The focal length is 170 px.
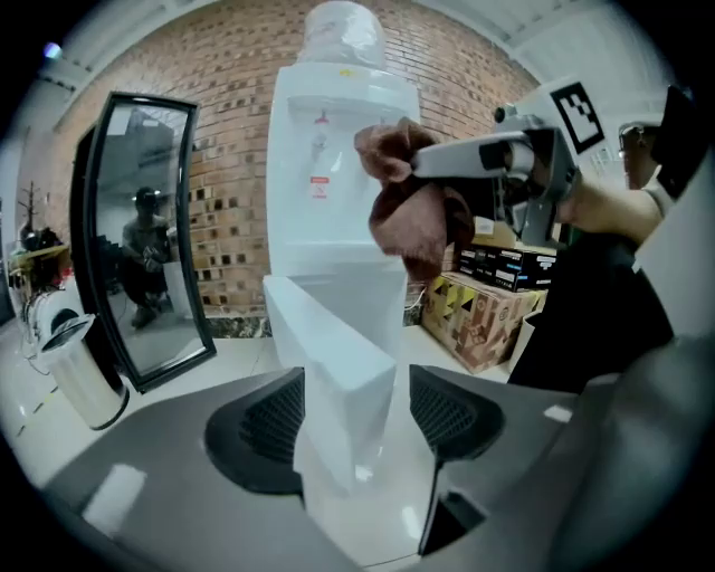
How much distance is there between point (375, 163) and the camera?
0.359ft

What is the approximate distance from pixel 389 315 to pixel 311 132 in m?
0.444

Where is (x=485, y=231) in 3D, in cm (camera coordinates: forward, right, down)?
(60.8, 55.6, -23.0)

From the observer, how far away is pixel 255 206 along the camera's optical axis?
1.945ft

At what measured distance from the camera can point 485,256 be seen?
0.650 metres

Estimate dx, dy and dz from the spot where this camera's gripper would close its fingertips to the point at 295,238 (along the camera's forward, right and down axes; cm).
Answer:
(18.6, -12.2, -13.9)

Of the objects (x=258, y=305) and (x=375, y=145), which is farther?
(x=258, y=305)

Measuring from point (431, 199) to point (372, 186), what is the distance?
24.6cm

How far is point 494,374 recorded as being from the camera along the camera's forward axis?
0.489 m

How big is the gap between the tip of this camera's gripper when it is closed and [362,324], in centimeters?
30.4

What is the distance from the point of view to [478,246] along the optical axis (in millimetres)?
682

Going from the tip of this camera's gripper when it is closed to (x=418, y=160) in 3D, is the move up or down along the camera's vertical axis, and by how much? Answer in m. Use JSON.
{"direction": "up", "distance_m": 0.150}

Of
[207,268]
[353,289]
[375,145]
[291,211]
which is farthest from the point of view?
[207,268]

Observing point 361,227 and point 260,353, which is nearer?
point 361,227

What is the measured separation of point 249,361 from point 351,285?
21.91 inches

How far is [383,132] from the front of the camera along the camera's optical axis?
0.337 feet

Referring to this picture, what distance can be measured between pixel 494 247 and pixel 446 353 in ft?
1.641

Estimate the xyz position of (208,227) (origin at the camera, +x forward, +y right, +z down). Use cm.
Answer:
(56.9, -64.4, -25.0)

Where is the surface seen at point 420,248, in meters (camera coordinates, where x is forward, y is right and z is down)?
(0.110, 0.044, -0.025)

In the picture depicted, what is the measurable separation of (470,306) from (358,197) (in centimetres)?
53.6

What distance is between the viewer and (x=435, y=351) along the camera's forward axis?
2.180 feet

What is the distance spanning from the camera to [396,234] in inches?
4.49

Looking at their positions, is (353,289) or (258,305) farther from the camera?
(258,305)

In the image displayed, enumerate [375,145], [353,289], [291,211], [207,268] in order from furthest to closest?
[207,268]
[353,289]
[291,211]
[375,145]

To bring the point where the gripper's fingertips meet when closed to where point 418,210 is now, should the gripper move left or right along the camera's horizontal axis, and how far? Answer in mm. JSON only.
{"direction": "right", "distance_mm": 36}

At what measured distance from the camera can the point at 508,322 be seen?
47.1 centimetres

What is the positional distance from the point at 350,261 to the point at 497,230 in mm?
648
